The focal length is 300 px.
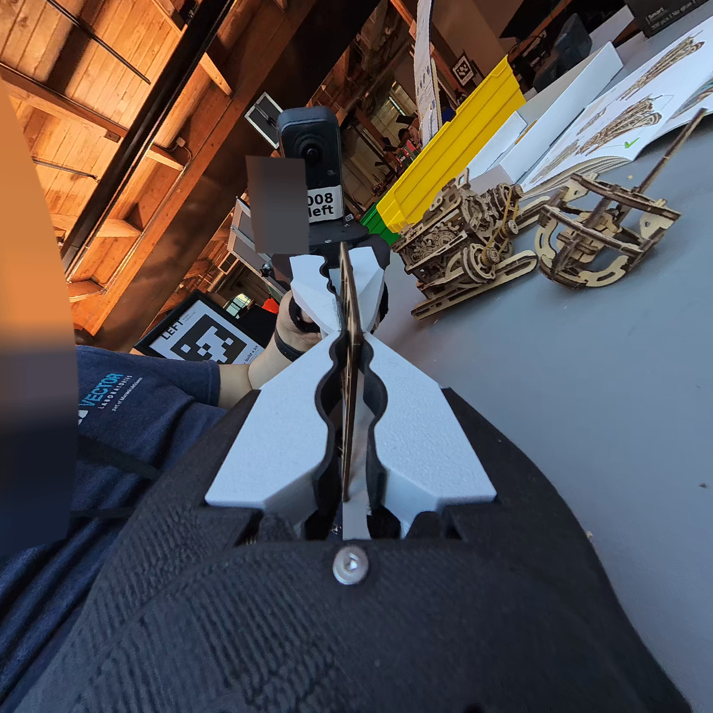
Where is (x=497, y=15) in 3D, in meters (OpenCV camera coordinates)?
(2.030, -4.932, 4.321)

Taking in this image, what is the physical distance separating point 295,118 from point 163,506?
0.25 m

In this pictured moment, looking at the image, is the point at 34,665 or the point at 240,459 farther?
the point at 34,665

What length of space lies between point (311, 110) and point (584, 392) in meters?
0.25

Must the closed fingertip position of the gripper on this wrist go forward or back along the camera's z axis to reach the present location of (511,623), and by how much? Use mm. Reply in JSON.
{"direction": "back", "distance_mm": 109}

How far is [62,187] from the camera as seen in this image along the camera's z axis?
10.968 ft

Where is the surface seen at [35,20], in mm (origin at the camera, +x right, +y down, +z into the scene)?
(-2346, -2452, 2186)

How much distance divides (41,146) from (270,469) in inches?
178.20

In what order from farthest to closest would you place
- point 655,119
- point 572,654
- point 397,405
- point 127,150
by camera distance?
point 127,150, point 655,119, point 397,405, point 572,654

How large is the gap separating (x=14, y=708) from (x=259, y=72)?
232.15 inches

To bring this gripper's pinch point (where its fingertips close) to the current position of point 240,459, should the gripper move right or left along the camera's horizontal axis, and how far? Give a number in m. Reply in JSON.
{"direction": "left", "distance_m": 0.027}

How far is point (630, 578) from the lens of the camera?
0.09 meters

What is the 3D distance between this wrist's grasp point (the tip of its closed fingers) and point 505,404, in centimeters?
9.6

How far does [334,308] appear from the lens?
0.17m

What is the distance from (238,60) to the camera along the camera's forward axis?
4.10 metres

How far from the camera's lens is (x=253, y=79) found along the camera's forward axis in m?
4.20

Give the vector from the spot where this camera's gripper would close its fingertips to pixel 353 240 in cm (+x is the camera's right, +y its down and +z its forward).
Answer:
(-0.1, -7.9, 8.5)

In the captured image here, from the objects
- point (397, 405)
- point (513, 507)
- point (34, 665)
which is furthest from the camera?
point (34, 665)

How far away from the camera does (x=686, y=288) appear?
13.2 centimetres

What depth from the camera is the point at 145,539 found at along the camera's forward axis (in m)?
0.06

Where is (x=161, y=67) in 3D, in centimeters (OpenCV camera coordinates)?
(-217.2, -322.2, 333.0)

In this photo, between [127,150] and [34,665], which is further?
[127,150]

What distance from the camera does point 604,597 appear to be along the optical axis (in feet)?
0.16

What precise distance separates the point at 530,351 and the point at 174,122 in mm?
5709

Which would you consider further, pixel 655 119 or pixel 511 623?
pixel 655 119

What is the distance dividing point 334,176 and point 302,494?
0.25 metres

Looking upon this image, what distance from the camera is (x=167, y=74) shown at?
2979 millimetres
